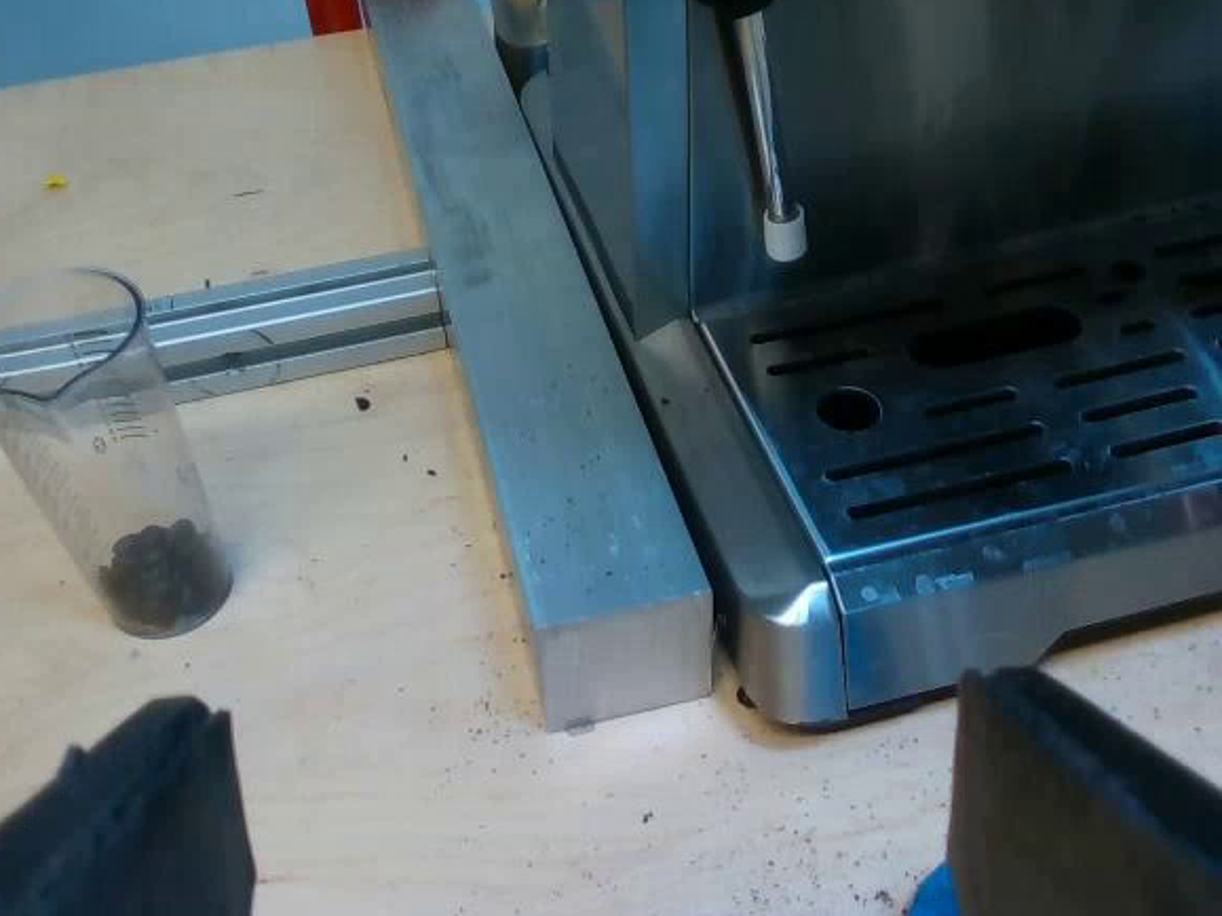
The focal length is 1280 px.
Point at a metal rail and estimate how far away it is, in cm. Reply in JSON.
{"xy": [273, 319], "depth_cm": 47.8}
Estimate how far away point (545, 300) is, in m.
0.439
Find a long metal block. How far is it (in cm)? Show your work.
Pixel: (547, 442)
Edge pixels: (453, 348), (600, 311)
Apparent span = √((600 − 453)² + (348 − 311)²) = 152 px
True span ≈ 5.1 cm
Distance from the camera = focal length × true span / apparent span = 1280 × 5.1 / 152 = 42.9 cm
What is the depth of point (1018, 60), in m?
0.390
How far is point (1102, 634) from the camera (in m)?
0.389
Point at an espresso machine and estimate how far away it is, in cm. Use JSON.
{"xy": [927, 252], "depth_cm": 43.1}
